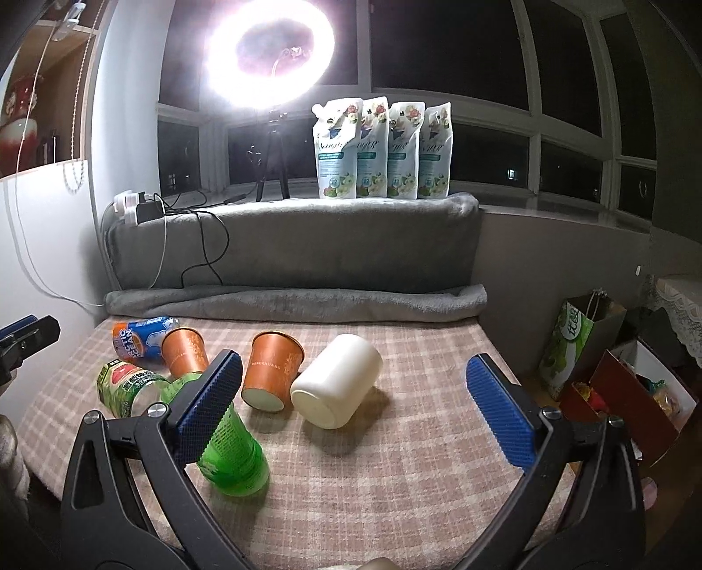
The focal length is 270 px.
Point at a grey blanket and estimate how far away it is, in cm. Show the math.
Pixel: (294, 246)
Opposite edges: (292, 321), (293, 198)
Apparent size = sqrt((293 - 292)**2 + (321 - 198)**2) = 123 px
Actual size ~ 21.9 cm
Distance = focal length * actual size / apparent size = 270 * 21.9 / 123 = 48.1 cm
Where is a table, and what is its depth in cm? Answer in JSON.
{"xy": [395, 461], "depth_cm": 22.1}
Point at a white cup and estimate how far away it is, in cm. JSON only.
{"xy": [338, 386], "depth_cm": 24.9}
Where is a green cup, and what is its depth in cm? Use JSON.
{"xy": [231, 452], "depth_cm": 16.4}
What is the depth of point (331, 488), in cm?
19.4
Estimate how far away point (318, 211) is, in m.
0.446
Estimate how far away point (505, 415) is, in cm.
7.3
